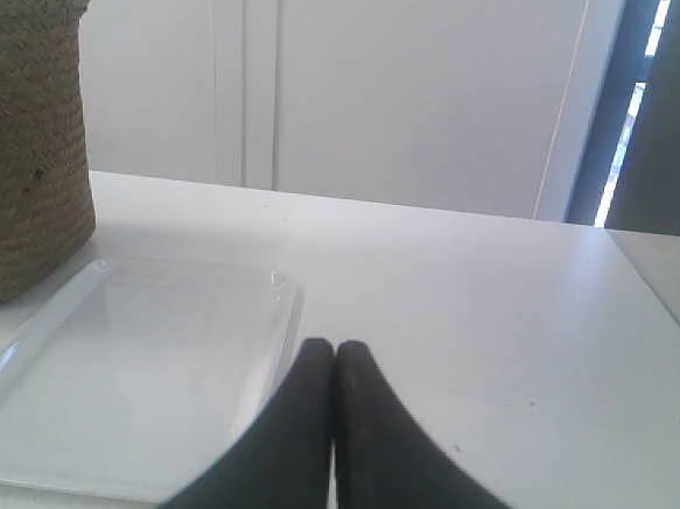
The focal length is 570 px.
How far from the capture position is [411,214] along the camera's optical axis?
715 mm

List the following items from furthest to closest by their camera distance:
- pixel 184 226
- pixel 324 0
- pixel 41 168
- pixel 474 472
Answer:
pixel 324 0 → pixel 184 226 → pixel 41 168 → pixel 474 472

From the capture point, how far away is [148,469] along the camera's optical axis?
0.337m

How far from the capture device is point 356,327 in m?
0.480

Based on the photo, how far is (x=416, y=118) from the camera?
39.04 inches

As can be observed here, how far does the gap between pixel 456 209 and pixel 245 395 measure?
0.729 m

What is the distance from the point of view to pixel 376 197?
1.068 m

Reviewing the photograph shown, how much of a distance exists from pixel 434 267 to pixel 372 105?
493mm

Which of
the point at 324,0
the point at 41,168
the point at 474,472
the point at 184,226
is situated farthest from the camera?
the point at 324,0

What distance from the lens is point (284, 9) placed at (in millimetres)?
953

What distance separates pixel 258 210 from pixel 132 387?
33.1 cm

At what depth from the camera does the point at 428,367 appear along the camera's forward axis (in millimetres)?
440

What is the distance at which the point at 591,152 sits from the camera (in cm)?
95.4

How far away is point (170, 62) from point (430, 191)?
523 mm

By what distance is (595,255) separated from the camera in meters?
0.639

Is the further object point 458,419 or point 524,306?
point 524,306

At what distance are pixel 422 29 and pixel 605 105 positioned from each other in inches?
12.45

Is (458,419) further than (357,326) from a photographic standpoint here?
No

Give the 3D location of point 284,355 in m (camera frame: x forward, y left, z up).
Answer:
(0.439, 0.042, -0.077)

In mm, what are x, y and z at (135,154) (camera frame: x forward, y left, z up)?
(1110, 396, 195)

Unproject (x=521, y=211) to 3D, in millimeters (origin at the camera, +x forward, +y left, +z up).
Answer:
(1027, -324, 77)

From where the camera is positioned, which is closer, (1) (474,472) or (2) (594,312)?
(1) (474,472)

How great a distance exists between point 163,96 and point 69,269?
0.607 metres
